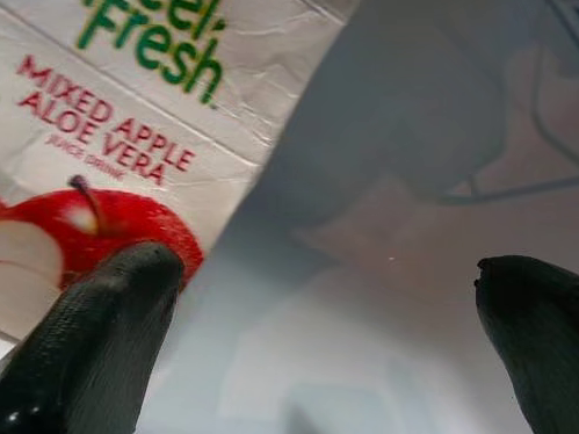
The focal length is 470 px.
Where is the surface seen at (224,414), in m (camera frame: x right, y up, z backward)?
(-0.019, -0.057, -0.133)

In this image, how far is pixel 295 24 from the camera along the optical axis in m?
0.101

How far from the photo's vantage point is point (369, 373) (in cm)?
19.9

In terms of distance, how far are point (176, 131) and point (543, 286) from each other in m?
0.078

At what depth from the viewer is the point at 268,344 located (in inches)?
6.70

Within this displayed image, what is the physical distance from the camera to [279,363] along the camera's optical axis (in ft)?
0.545

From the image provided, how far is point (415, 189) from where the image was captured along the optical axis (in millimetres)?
278

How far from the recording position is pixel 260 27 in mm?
100

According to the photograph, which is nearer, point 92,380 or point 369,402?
point 92,380

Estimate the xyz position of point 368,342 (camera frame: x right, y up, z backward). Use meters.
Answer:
(0.037, -0.058, -0.215)

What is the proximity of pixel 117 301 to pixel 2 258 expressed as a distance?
1.36 inches

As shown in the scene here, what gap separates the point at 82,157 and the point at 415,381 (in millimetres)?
182

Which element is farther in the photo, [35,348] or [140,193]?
[140,193]

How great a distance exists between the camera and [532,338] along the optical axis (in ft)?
0.271

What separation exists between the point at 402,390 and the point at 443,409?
0.026m

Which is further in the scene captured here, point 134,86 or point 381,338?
point 381,338

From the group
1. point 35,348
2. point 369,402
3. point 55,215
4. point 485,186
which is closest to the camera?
point 35,348

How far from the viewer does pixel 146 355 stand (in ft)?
0.286

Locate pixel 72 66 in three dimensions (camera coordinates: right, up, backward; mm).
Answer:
(-44, 31, -95)

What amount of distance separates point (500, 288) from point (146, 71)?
8.5 centimetres

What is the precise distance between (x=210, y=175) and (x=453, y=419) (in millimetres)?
175

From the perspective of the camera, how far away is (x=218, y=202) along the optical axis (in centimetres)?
10.3

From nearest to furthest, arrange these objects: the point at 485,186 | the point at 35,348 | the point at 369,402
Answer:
the point at 35,348, the point at 369,402, the point at 485,186
